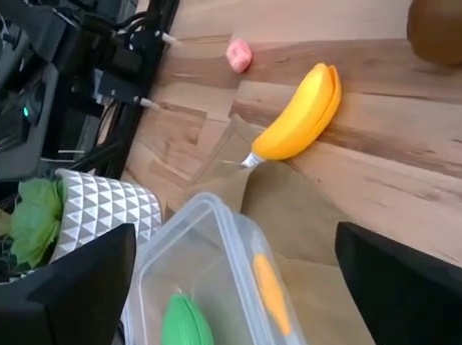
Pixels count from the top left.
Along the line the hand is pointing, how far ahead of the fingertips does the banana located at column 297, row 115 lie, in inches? 6.5
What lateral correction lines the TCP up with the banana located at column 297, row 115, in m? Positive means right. 0.059
